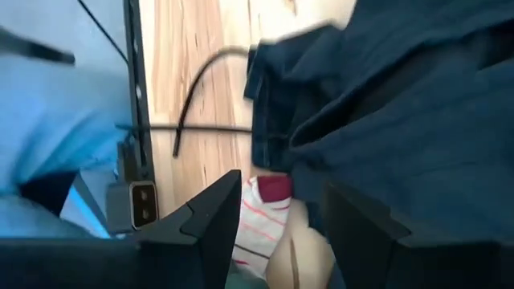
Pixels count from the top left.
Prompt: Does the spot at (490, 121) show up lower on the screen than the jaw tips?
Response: no

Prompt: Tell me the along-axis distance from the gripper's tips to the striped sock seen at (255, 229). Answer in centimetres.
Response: approx. 13.3 cm

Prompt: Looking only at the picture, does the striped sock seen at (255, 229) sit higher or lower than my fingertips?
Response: lower

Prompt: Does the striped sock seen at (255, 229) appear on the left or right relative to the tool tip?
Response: left

